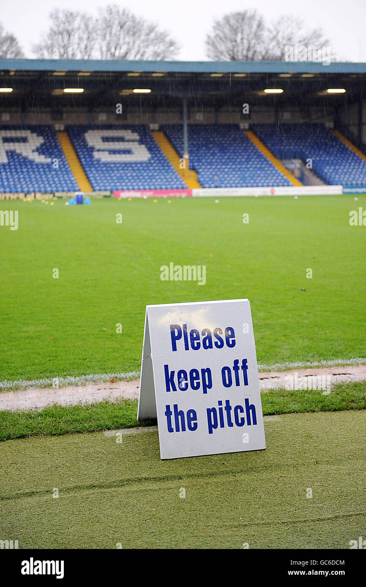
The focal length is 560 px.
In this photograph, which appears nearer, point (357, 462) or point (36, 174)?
point (357, 462)

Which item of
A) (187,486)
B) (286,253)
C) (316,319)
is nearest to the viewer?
(187,486)

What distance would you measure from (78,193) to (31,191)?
6.30 meters

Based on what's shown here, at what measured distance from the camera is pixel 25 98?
40.4m

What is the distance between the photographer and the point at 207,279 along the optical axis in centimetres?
1112

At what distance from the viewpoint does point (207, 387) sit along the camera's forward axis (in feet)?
14.8

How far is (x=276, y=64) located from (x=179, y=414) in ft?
116

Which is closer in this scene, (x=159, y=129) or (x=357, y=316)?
(x=357, y=316)

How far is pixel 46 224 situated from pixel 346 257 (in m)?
11.0

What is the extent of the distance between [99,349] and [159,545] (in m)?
4.20

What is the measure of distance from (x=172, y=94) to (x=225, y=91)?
4711 millimetres

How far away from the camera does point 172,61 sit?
33750 millimetres

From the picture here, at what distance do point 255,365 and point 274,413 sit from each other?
996mm

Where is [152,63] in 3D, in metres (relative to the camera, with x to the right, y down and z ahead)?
(-1.86, -13.91, 33.94)

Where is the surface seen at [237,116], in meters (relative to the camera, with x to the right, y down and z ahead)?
(4.56, -14.86, 47.06)

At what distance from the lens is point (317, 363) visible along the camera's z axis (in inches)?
266

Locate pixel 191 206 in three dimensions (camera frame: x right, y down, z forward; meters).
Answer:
(0.42, -4.23, 27.28)

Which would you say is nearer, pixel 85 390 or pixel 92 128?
pixel 85 390

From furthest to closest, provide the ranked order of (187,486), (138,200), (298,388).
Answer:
(138,200) → (298,388) → (187,486)

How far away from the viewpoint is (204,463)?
4441 millimetres

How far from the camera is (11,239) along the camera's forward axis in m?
16.5

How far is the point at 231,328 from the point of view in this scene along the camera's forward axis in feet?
15.2

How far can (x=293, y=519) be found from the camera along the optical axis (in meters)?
3.61
